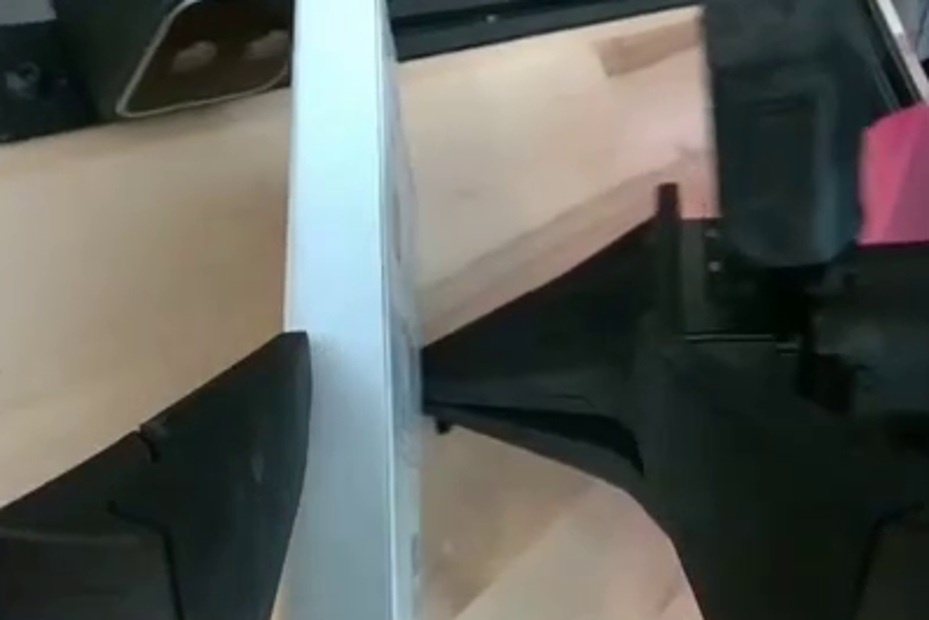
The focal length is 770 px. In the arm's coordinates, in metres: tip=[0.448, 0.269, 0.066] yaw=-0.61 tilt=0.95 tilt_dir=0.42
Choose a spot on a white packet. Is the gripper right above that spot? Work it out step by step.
White packet: at (352, 249)
Spot straight below the gripper: (258, 442)
Gap right in the image ≈ -0.018 m (measured in the arm's xy plane; from this camera angle, the point appears right of the landing spot)
Gap up in the image ≈ 0.018 m
Image right, in the arm's axes = (cos(yaw), sin(yaw)) = (cos(-0.61), sin(-0.61)) = (0.820, -0.573)
Image up, in the arm's axes = (-sin(yaw), cos(yaw)) = (0.573, 0.820)
Move = gap right × image right + gap up × image up = -0.018 × (0.820, -0.573) + 0.018 × (0.573, 0.820) = (-0.004, 0.025) m
New position = tip + move = (0.448, 0.269) + (-0.004, 0.025) = (0.444, 0.294) m
Length of the move = √((-0.004)² + 0.025²) = 0.025 m
Lined up (within 0.02 m)? 0.025 ≥ 0.02, so no
